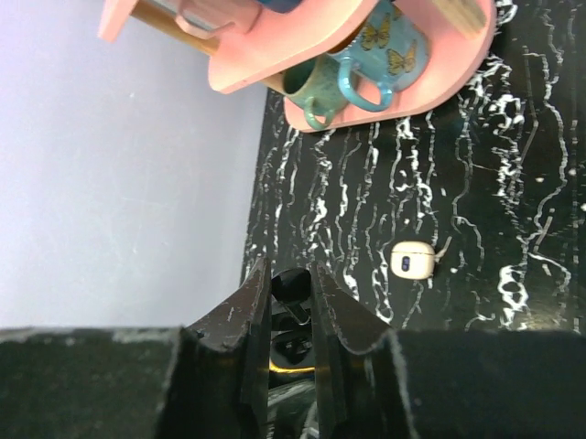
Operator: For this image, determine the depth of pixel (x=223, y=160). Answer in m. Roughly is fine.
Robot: Close to 0.81 metres.
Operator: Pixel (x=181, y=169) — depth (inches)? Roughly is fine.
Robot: 29 inches.
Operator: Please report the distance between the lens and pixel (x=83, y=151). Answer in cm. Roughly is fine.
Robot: 64 centimetres from the camera.
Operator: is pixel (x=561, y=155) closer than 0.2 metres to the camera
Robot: no
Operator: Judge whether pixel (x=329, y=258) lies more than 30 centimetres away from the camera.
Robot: yes
